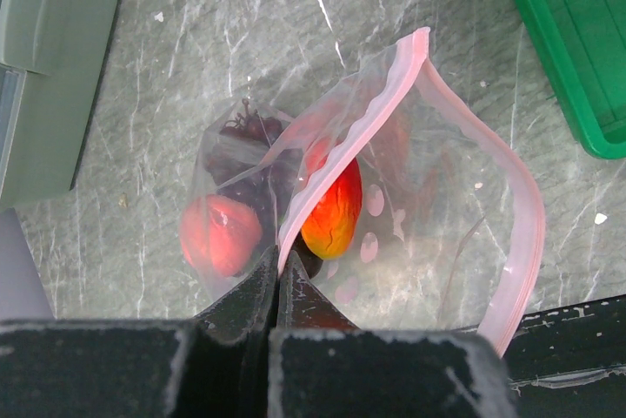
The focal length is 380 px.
> How far away along the pointing direction is the green tray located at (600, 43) from the gripper fingertips? Answer in a sentence.
In the gripper's forward direction, the gap from the tips to the green tray measures 9.2 in.
> What lateral offset do the fingertips have to make up to be aligned with the green tray? Answer in a sentence.
The TCP must translate sideways to align with the green tray, by 10.3 in right.
